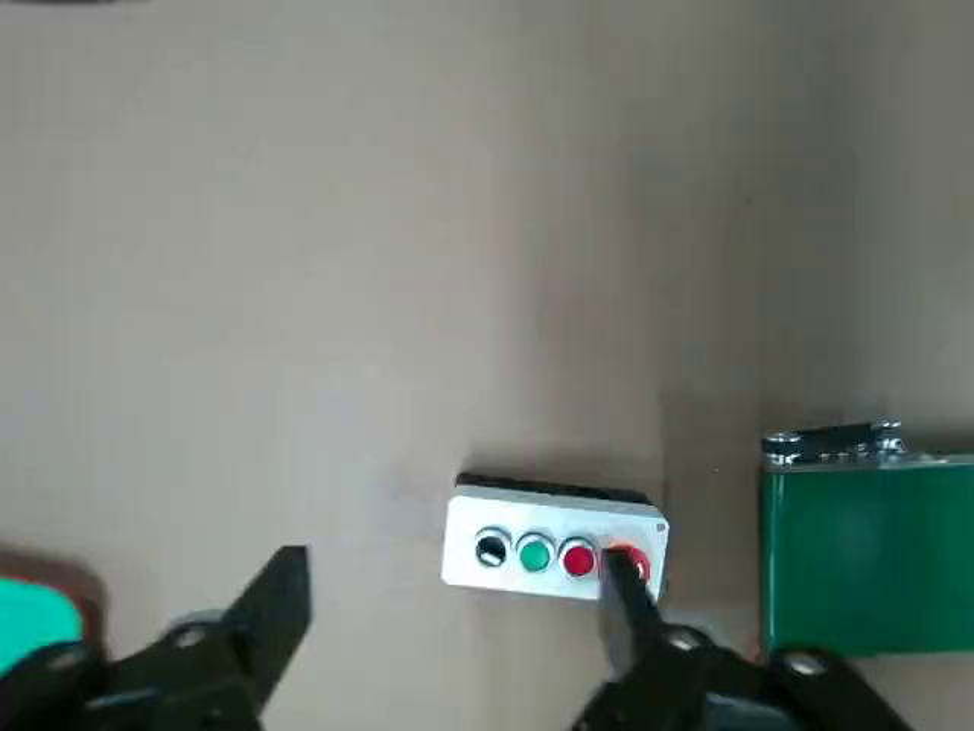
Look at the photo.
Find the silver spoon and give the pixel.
I can't spot any silver spoon.
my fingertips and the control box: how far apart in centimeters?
Roughly 31 centimeters.
